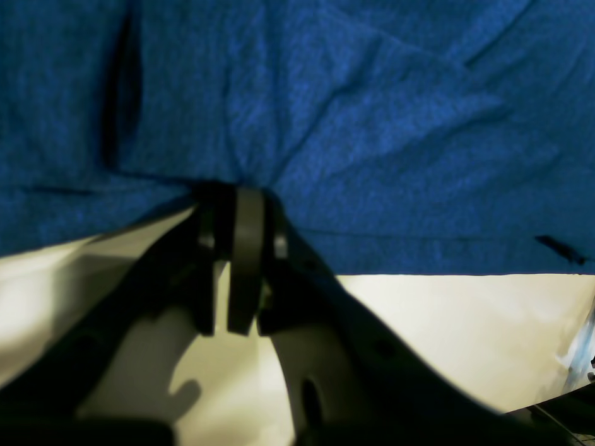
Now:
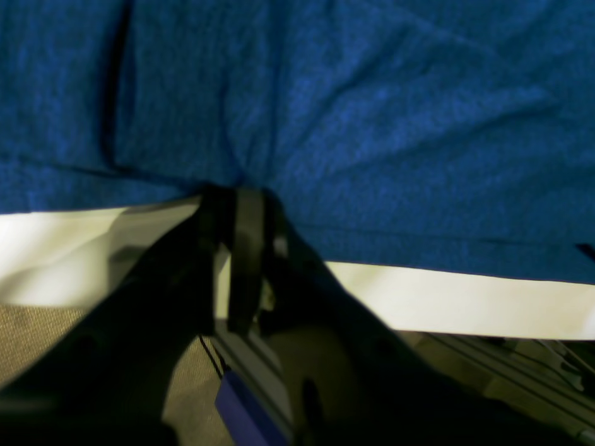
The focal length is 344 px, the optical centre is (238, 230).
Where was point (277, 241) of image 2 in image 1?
on the gripper
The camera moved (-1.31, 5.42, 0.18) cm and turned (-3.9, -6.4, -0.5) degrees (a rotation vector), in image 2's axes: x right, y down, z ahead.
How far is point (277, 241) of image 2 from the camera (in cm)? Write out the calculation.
Match in image 1: it moves with the camera, so can't triangulate
Depth: about 9.1 cm
